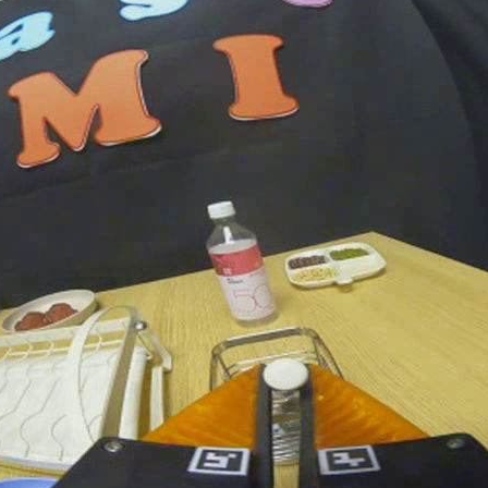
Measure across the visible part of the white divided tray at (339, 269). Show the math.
True span ≈ 16.2 cm
Opposite edges: (287, 275), (381, 256)
Apparent span = √((381 - 287)² + (275 - 256)²) = 96 px
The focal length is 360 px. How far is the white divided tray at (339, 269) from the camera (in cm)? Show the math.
Depth = focal length × true span / apparent span = 360 × 16.2 / 96 = 60.8 cm
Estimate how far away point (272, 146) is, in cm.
73.9
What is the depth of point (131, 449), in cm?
7.0
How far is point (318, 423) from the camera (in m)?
0.094
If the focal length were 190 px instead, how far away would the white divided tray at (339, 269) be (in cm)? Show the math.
Depth = focal length × true span / apparent span = 190 × 16.2 / 96 = 32.1 cm
